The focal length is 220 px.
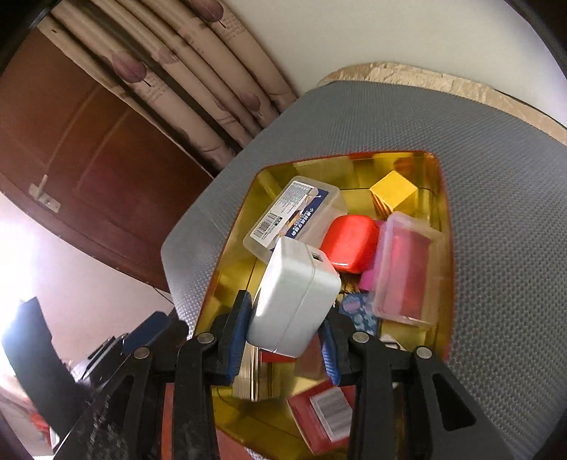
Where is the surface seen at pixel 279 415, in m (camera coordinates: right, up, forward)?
(0.001, -0.151, 0.141)

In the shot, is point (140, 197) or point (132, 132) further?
point (140, 197)

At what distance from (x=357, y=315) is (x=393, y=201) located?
0.289 feet

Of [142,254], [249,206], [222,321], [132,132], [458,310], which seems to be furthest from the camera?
[142,254]

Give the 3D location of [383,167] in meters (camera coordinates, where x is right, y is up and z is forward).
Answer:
(0.091, 0.063, 0.166)

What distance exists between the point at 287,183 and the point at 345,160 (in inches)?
2.74

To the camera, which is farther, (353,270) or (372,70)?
(372,70)

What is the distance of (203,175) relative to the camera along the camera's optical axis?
653mm

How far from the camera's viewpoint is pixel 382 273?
0.12 metres

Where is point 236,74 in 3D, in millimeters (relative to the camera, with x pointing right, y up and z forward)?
(-125, 488, 494)

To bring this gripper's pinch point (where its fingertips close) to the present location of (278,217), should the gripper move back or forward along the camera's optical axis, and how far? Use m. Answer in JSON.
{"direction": "forward", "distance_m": 0.062}

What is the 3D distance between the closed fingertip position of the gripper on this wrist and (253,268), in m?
0.08

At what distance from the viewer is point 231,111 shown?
1.840 feet

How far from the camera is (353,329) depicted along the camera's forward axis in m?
0.08

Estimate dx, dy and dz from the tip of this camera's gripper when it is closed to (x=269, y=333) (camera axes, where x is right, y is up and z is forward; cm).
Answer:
(-0.5, -0.6, -3.6)

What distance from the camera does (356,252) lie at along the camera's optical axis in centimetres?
14.3

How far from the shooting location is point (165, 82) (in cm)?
43.0

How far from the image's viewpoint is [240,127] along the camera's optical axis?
1.966ft

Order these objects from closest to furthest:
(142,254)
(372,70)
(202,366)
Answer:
(202,366), (372,70), (142,254)

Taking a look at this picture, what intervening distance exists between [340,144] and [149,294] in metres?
1.07

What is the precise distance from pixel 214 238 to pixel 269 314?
0.23 metres

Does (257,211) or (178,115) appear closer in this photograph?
(257,211)

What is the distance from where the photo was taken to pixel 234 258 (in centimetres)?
19.5

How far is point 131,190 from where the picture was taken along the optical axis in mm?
578

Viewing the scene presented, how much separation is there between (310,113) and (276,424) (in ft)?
1.42

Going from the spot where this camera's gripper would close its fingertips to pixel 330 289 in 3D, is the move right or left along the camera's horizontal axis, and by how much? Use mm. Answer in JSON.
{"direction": "right", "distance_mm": 21}
